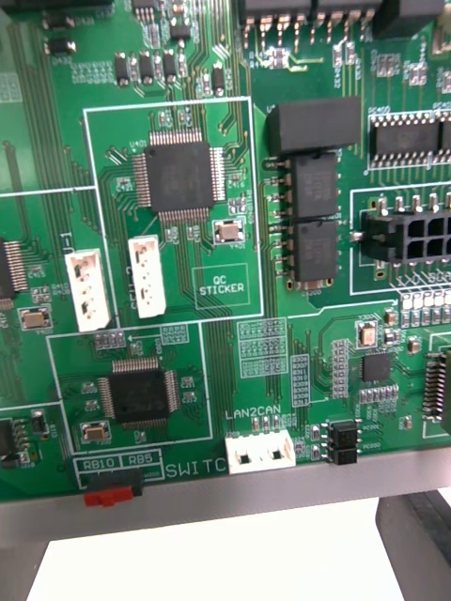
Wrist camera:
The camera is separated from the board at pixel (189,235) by 6.0 centimeters.
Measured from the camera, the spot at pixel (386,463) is 7.5 centimeters away.
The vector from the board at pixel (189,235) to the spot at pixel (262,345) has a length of 2.3 centimeters.
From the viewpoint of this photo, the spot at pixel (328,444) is 7.3 centimeters away.
